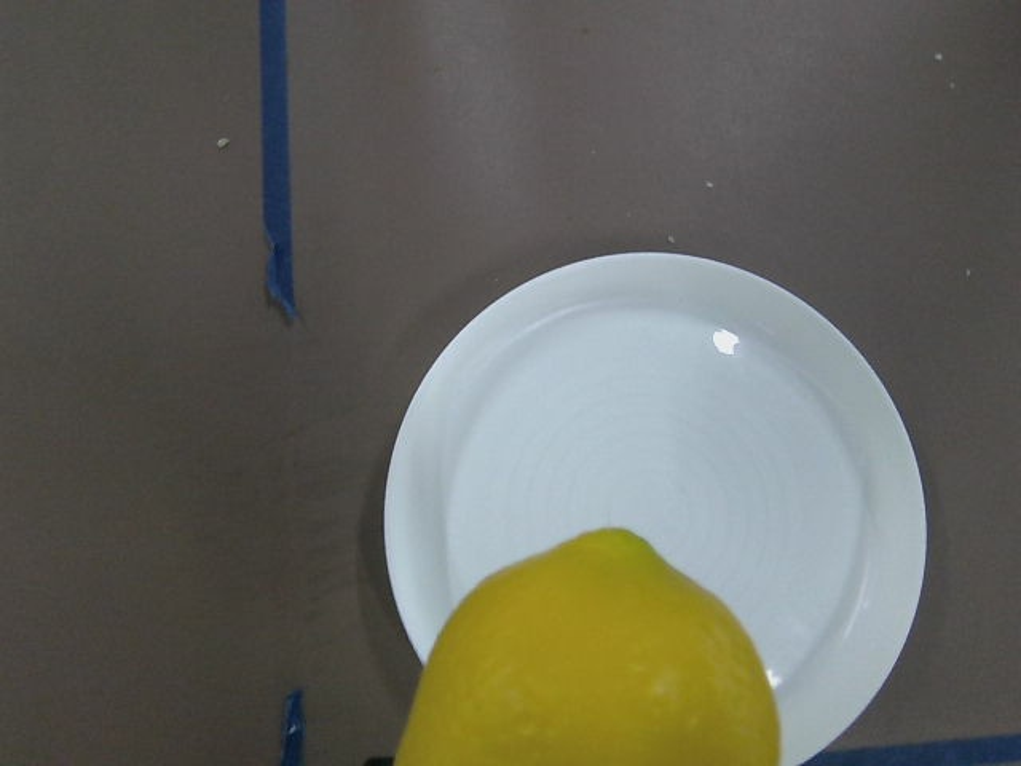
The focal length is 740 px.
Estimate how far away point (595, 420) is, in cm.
26.5
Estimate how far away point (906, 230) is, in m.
0.288
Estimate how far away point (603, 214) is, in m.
0.280
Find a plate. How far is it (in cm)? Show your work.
Pixel: (661, 394)
Opposite edges: (407, 413), (922, 563)
Span in the image = √((922 − 407)² + (563 − 413)²) = 536 px
Actual span ≈ 18.4 cm
Distance = focal length × actual span / span in the image = 740 × 18.4 / 536 = 25.4 cm
